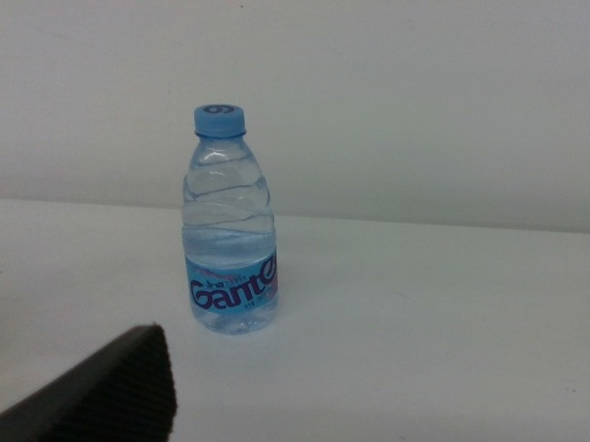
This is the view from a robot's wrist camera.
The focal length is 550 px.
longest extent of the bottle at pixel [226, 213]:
17.1 centimetres
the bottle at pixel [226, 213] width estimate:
6.3 centimetres
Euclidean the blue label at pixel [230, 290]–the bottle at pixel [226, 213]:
6.0 centimetres
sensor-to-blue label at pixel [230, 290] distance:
40.8 centimetres
